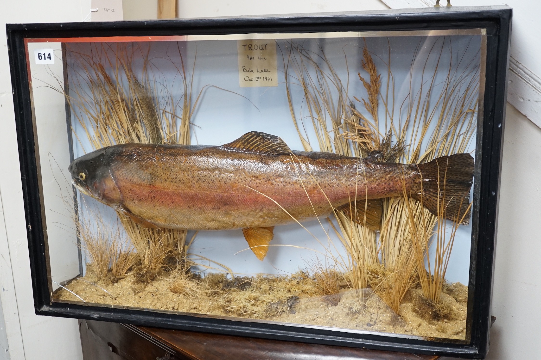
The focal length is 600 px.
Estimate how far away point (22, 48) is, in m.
0.95
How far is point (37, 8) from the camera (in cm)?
107.4
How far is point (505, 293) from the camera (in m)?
1.00
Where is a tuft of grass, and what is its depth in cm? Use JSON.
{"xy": [397, 143], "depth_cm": 93.6}
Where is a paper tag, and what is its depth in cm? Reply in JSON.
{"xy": [257, 63], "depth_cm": 94.1}
